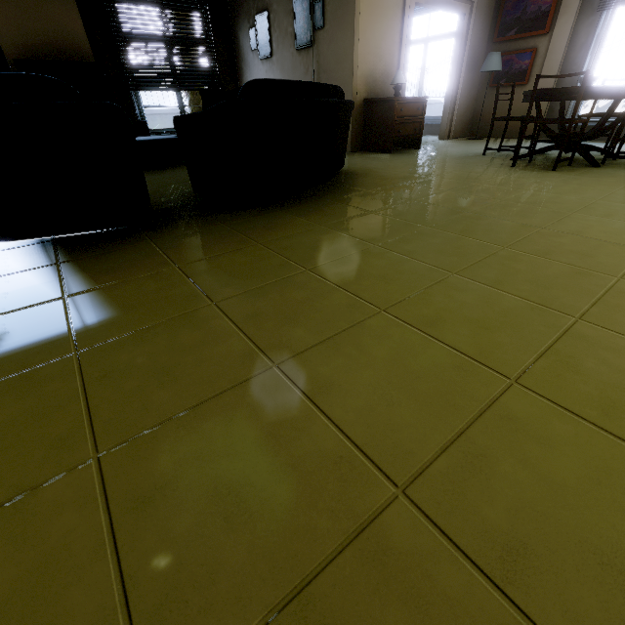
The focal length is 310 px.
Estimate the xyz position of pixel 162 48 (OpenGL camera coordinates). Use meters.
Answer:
(-3.10, 5.47, -6.47)

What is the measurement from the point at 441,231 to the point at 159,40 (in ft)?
25.4

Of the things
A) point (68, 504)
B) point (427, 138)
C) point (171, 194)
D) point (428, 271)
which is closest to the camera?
point (68, 504)

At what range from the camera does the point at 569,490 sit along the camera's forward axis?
0.65m

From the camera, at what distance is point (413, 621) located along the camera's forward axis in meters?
0.49

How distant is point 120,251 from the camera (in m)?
1.88

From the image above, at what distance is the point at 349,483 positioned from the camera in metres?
0.67

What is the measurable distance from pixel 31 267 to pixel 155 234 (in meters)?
0.69

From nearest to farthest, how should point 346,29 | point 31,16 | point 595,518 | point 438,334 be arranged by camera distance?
1. point 595,518
2. point 438,334
3. point 346,29
4. point 31,16

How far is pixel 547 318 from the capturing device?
1.16m

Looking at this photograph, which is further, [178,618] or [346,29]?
[346,29]

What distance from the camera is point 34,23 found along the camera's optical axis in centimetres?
530

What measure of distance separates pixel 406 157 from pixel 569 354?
15.4 ft

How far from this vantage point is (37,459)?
2.45ft

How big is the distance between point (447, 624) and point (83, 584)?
2.01 feet

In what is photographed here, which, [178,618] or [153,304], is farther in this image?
[153,304]

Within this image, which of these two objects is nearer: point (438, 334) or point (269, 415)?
point (269, 415)

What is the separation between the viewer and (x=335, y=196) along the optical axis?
2873 millimetres

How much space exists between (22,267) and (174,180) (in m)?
2.56

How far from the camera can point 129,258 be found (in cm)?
179

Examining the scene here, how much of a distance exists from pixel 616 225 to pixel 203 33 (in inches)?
334

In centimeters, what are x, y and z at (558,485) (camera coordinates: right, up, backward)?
(52, -36, -66)

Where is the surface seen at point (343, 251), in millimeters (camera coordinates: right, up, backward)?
(174, 346, -1770)
